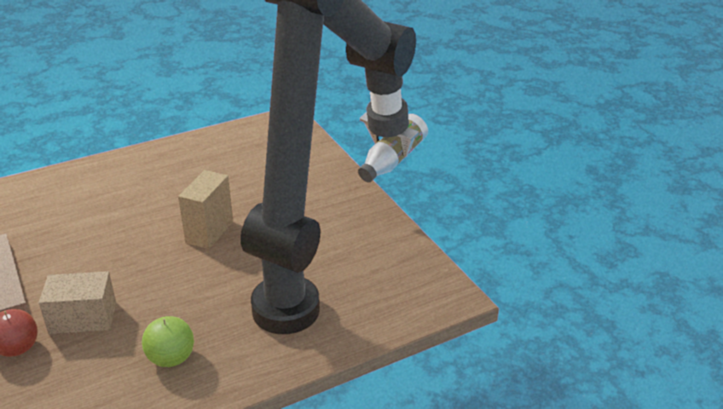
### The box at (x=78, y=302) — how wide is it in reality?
0.10 m

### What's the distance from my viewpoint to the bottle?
1.32 m

